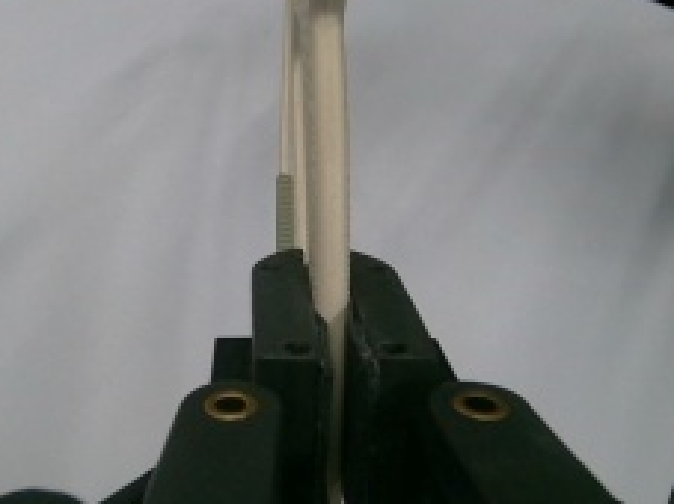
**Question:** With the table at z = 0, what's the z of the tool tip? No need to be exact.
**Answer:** The tips are 129 millimeters up.

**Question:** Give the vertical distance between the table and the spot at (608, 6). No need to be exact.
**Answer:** It's 0 millimeters up.

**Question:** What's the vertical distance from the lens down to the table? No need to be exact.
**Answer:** The camera is at 224 millimeters.

